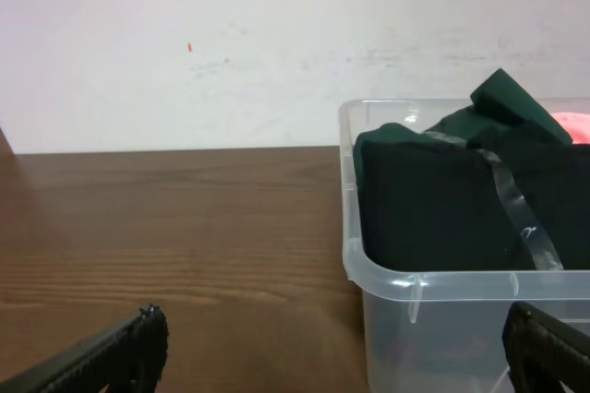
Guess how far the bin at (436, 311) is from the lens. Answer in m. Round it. About 0.17 m.
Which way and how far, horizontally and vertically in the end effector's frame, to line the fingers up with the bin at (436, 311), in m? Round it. 0.05 m to the right; 0.05 m down.
